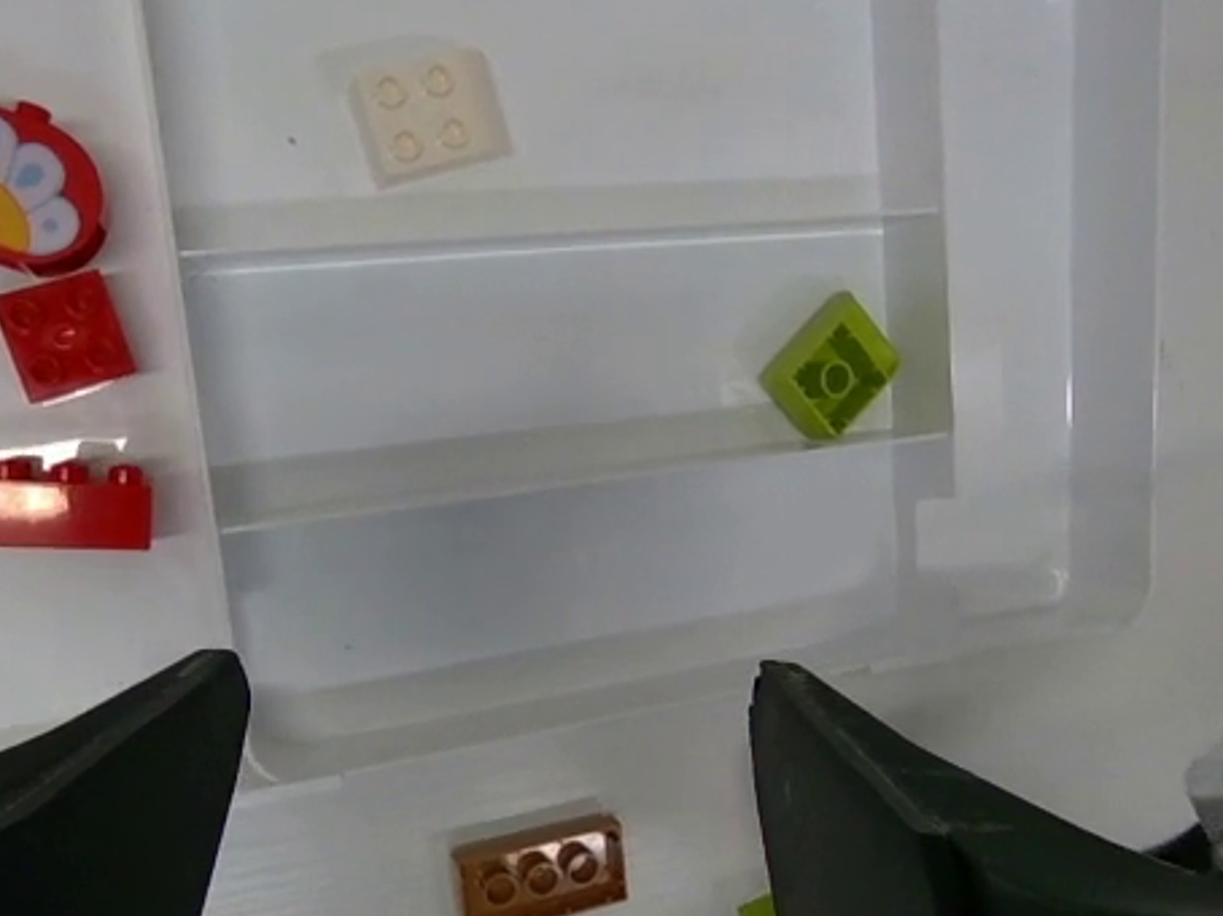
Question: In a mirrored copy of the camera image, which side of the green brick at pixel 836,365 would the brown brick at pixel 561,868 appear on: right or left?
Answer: right

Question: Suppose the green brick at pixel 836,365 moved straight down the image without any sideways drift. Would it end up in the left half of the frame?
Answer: no

